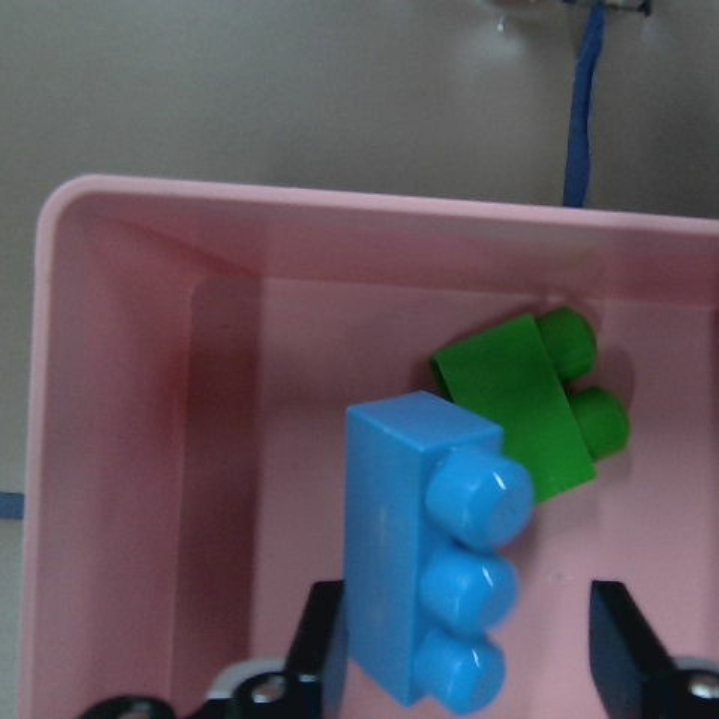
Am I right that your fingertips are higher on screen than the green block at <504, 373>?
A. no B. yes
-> A. no
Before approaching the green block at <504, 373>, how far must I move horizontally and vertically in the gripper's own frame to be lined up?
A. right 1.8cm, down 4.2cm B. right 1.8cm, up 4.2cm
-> B. right 1.8cm, up 4.2cm
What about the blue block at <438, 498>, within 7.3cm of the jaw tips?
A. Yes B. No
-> A. Yes
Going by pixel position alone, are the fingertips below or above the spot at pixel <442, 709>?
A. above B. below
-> A. above
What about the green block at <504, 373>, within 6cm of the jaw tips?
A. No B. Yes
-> A. No
